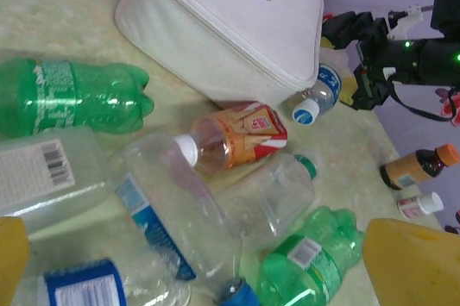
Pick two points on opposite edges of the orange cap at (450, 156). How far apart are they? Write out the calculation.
Real size ~ 2.8 cm
Endpoints: (444, 145), (454, 164)
Size in pixels = sqrt((454 - 444)**2 + (164 - 145)**2) = 21 px
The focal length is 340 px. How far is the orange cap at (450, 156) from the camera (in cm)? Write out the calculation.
Distance from the camera = focal length * real size / size in pixels = 340 * 2.8 / 21 = 45.3 cm
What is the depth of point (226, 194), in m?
0.306
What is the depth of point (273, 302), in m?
0.281
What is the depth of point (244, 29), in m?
0.349
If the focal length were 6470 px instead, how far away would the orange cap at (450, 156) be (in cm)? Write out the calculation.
Distance from the camera = focal length * real size / size in pixels = 6470 * 2.8 / 21 = 862.7 cm
